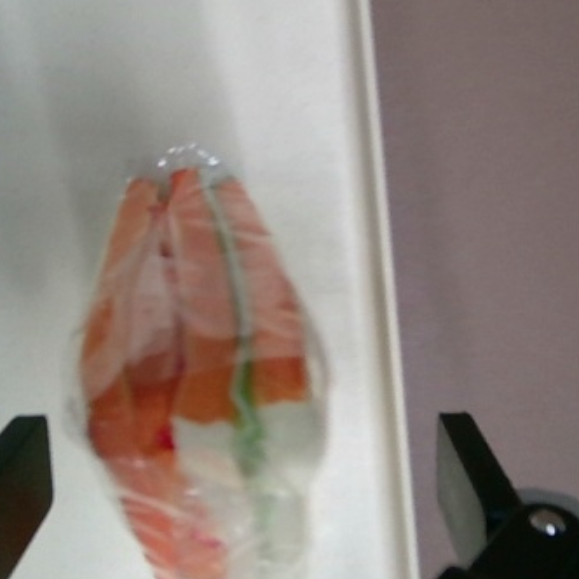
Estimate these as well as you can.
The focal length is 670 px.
Specify the displacement of the fingertips to the sandwich near 194,382, resolved along the gripper's left-right, up-down and forward-back axes. Answer in a sentence.
Shift 13 millimeters left, 9 millimeters up and 1 millimeter forward.
